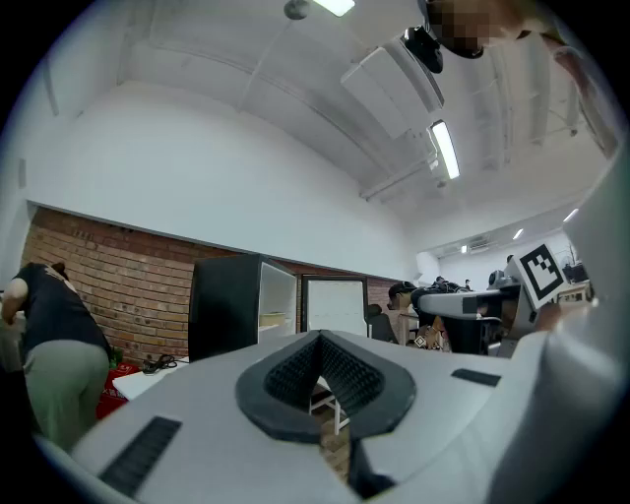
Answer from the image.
How much distance separates the camera from the point at (372, 269)? Answer: I'd say 7.0 ft.
Going by depth from the camera, is the point at (362, 245) the nearer one relative to the point at (418, 210)? Answer: Yes.
From where the camera stands, is the point at (335, 167) or the point at (215, 290) closer? Answer: The point at (215, 290) is closer to the camera.
i need the depth for the point at (313, 174) Answer: 5.9 ft, roughly.
Is distance camera to the point at (186, 302) smaller than 1 ft? Answer: No.
Find the real distance, not the image one, between the point at (313, 174) and the point at (335, 167). Answer: Best guess: 2.0 ft.
